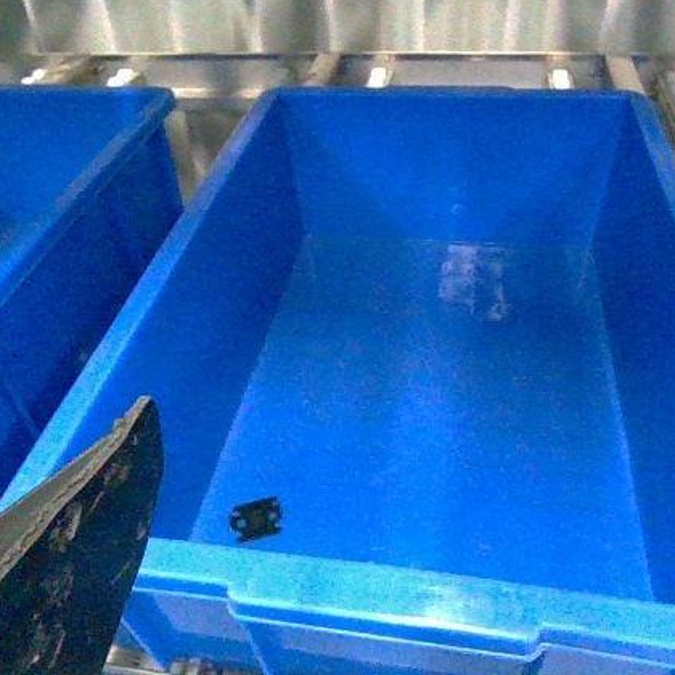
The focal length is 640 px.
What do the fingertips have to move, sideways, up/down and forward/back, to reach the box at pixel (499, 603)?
0.039 metres to the right; 0.146 metres down; 0.072 metres forward
